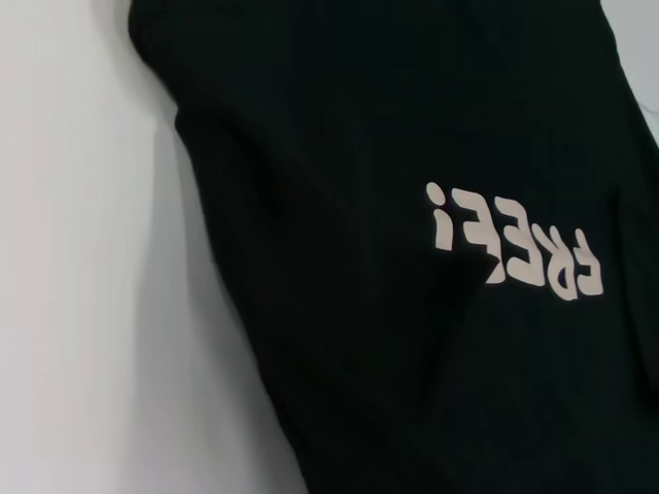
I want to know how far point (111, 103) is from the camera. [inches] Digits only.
8.5

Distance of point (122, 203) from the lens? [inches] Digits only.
8.0

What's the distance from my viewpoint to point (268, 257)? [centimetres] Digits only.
22.3

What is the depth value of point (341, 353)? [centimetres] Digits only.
22.8

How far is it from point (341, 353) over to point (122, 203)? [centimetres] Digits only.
9.2

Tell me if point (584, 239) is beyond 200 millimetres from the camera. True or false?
true

